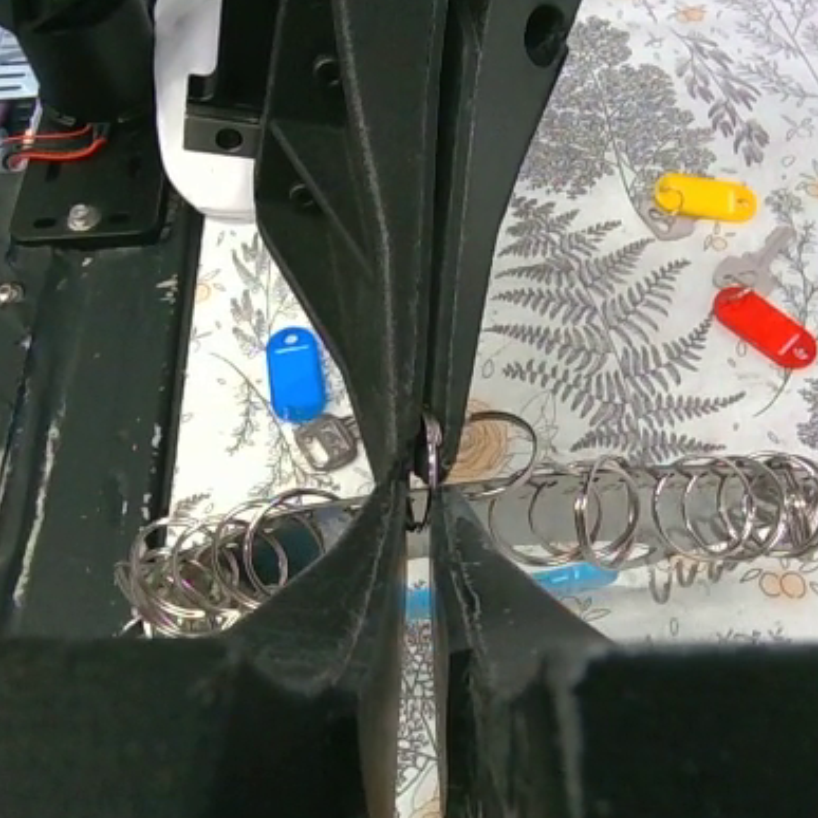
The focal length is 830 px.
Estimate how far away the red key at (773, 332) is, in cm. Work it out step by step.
True size: about 4.7 cm
Edge pixels: (719, 294), (812, 361)
Apparent size = sqrt((812 - 719)^2 + (361 - 294)^2) = 115 px
Distance from the camera = focal length * true size / apparent size = 830 * 4.7 / 115 = 33.9 cm
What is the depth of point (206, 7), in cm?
44.8
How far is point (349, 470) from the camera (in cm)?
32.3
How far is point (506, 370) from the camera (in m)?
0.346
